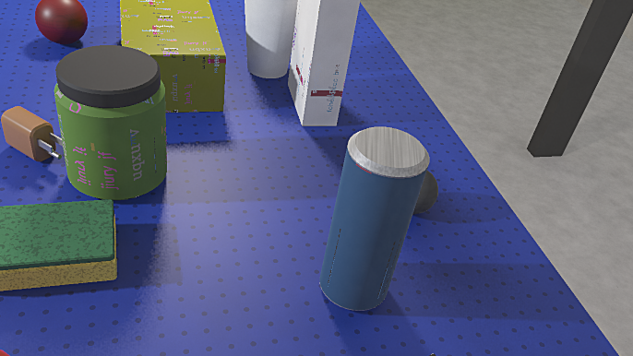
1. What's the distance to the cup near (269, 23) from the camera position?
Roughly 0.652 meters from the viewpoint.
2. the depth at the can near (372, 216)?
About 0.378 meters.
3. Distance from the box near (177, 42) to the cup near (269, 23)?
My estimate is 0.110 meters.
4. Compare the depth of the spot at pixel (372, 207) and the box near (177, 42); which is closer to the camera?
That would be the spot at pixel (372, 207).
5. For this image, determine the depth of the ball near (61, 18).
I'd say 0.661 meters.
